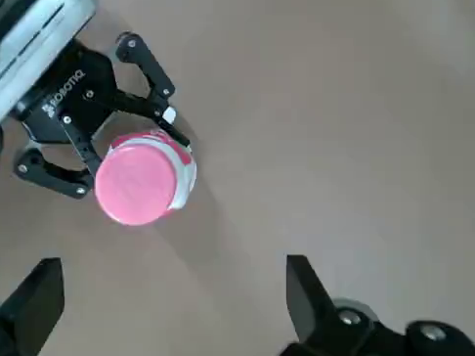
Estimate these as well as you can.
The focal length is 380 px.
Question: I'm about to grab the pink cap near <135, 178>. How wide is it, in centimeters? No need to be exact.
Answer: about 4 centimeters

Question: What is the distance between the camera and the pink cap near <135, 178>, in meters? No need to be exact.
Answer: about 0.19 meters

